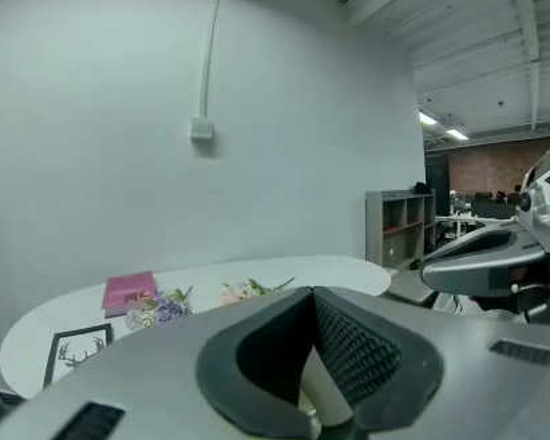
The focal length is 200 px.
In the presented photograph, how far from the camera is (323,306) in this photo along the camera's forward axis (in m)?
0.104

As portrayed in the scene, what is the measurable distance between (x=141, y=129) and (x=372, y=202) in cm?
126.4

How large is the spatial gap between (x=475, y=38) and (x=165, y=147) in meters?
2.836

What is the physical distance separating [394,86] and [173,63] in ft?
5.294

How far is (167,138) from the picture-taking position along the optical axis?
739mm

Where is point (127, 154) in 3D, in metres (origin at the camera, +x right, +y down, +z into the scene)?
(-0.576, -0.229, 0.689)

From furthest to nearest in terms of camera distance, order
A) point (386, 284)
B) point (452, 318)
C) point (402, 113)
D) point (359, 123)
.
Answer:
point (402, 113) > point (359, 123) > point (386, 284) > point (452, 318)

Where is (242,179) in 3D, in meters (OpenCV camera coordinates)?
(-0.145, -0.175, 0.886)

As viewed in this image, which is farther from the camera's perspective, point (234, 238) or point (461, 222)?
point (461, 222)

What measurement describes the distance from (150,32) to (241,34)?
1.426 ft

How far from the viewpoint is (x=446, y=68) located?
151.0 centimetres

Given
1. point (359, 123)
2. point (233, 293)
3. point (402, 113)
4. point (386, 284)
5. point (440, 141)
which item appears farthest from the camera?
point (440, 141)

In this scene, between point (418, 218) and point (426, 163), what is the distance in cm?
90.1

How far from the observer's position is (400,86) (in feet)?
4.263

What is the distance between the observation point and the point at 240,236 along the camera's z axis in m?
0.910

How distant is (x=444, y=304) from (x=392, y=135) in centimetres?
126.3

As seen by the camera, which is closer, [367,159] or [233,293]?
[233,293]

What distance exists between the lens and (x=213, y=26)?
2.321 feet

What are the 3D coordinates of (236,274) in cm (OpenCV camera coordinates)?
(-14.7, 20.7, 76.9)

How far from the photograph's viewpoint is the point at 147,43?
62.0 centimetres

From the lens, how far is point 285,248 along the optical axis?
1005mm

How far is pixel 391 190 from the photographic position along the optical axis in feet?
4.306

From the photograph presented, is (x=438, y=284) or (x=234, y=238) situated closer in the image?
(x=438, y=284)
